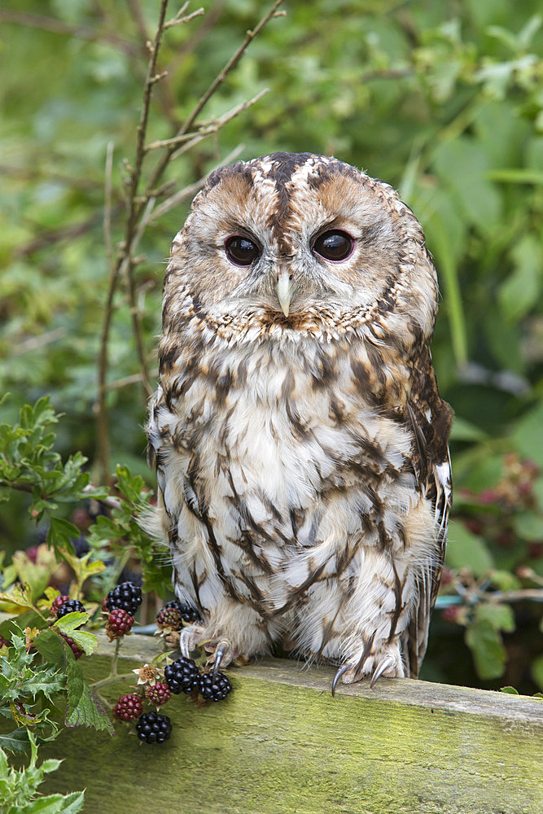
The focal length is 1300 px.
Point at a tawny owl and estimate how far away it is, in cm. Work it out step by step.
Location: (302, 417)
Endpoints: (286, 153), (334, 682)
Size in pixels = √((334 − 286)² + (682 − 153)²) = 531 px
Actual size ≈ 32.4 cm
Depth = focal length × actual size ÷ size in pixels = 1300 × 32.4 ÷ 531 = 79.3 cm
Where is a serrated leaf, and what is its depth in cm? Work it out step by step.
Location: (84, 703)
Endpoints: (68, 664), (111, 734)
Size in pixels = √((111 − 68)² + (734 − 664)²) = 82 px
Actual size ≈ 4.4 cm
Depth = focal length × actual size ÷ size in pixels = 1300 × 4.4 ÷ 82 = 69.8 cm
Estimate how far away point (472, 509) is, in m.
1.065
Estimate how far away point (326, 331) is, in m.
0.783
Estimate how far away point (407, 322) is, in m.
0.804
